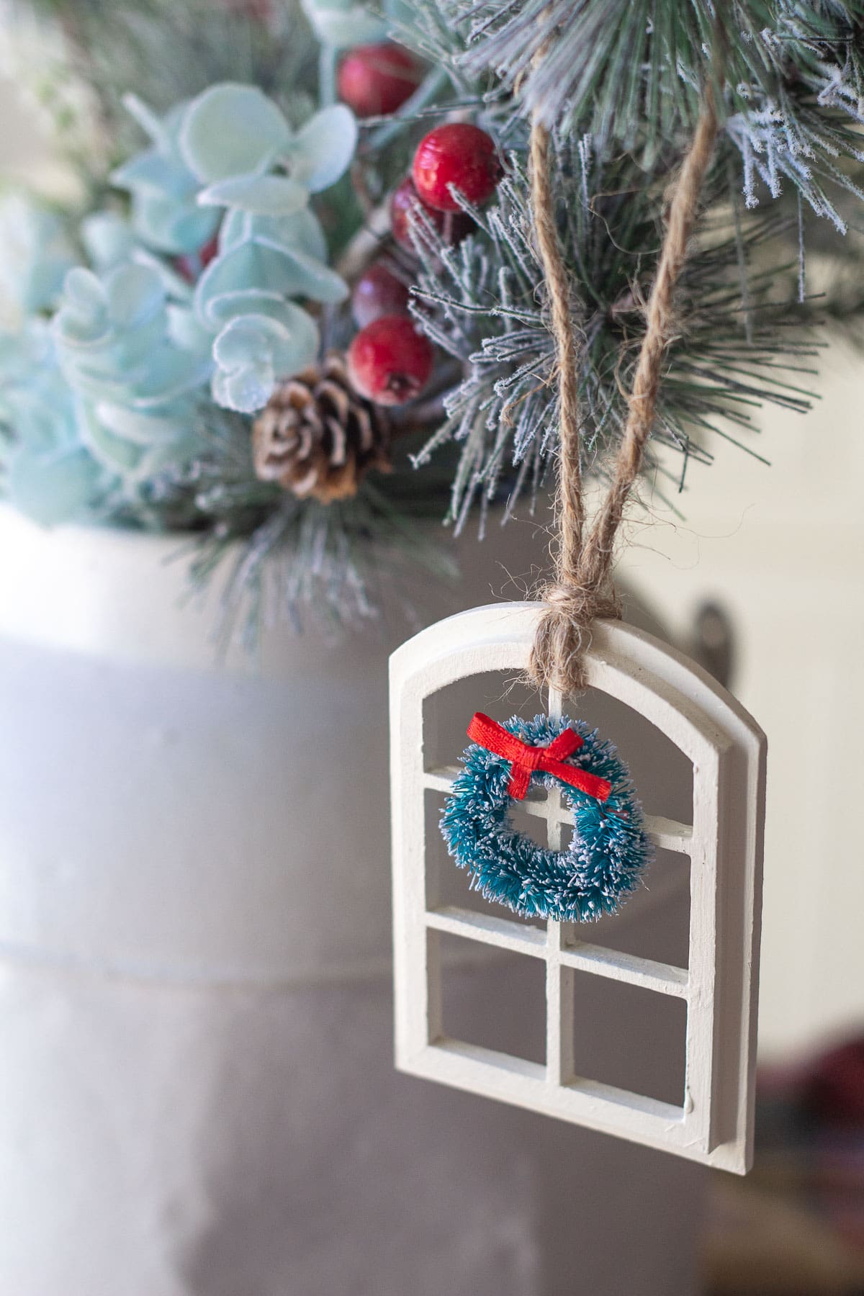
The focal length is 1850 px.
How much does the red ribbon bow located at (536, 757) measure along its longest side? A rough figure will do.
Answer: 1 inch
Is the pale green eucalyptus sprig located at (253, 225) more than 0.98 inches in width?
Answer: yes
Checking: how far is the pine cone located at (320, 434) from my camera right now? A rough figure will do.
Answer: 15 inches
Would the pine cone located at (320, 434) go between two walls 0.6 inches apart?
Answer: no
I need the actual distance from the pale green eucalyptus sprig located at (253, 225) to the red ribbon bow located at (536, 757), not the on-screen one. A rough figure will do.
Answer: 5 inches
